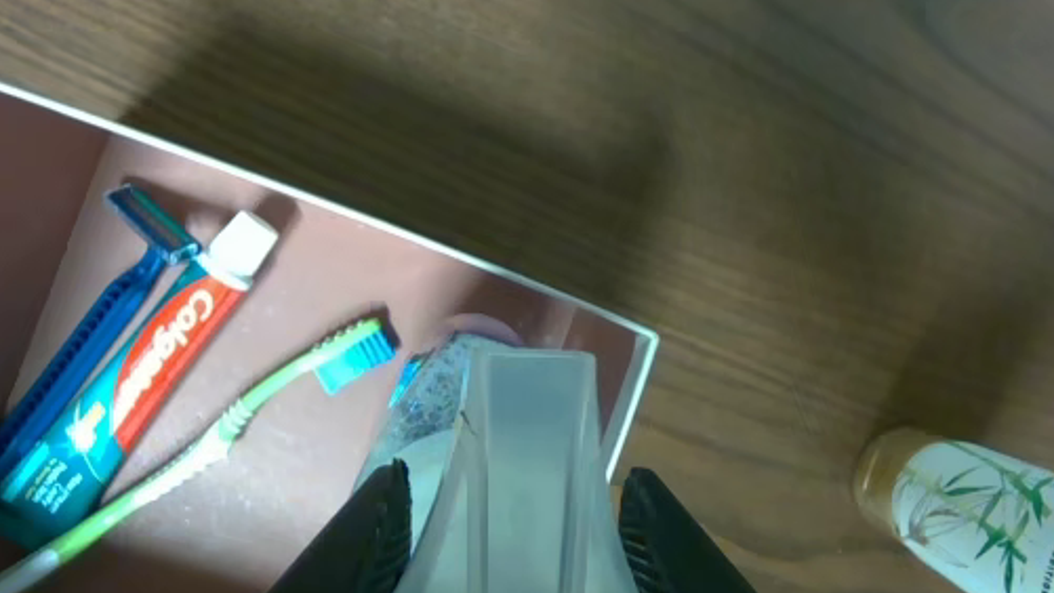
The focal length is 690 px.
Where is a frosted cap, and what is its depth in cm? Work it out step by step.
Pixel: (242, 242)
Opposite edges: (224, 270), (258, 219)
Apparent size = √((258 - 224)² + (270 - 219)²) = 61 px
Physical size ≈ 2.1 cm
Depth = focal length × physical size / apparent size = 690 × 2.1 / 61 = 23.8 cm
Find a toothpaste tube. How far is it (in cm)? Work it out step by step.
Pixel: (51, 488)
Opposite edges: (11, 537), (275, 231)
Apparent size = √((275 - 11)² + (537 - 231)²) = 404 px
Physical size ≈ 14.5 cm
Depth = focal length × physical size / apparent size = 690 × 14.5 / 404 = 24.8 cm
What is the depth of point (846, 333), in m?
0.290
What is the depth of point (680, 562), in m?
0.067
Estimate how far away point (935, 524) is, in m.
0.244
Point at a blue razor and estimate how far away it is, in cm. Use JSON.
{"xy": [173, 244], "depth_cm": 23.3}
